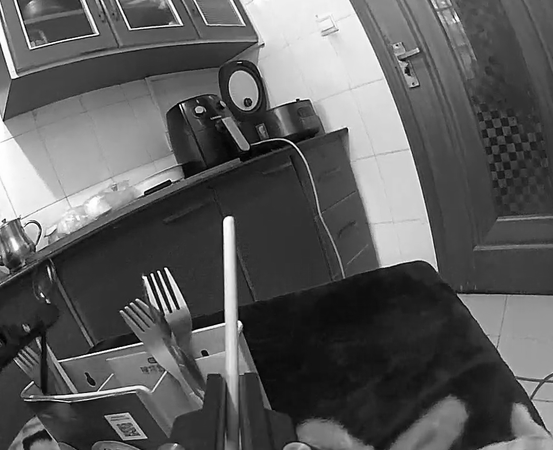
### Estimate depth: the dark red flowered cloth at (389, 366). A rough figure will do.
~28 centimeters

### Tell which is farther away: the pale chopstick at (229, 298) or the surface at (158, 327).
The surface at (158, 327)

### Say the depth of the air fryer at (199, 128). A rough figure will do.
~119 centimeters

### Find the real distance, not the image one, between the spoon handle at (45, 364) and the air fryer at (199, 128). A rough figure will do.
~106 centimeters

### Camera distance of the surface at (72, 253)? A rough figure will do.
~65 centimeters

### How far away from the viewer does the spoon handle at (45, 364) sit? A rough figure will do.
~24 centimeters

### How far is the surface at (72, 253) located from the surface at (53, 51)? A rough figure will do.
~68 centimeters

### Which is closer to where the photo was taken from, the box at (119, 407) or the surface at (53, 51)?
The box at (119, 407)

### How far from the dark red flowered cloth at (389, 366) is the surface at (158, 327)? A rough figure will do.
~20 centimeters

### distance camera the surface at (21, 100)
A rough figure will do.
~89 centimeters

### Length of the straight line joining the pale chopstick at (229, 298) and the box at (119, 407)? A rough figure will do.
~11 centimeters

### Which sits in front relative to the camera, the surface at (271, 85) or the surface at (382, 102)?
The surface at (382, 102)

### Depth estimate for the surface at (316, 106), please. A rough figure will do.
~152 centimeters

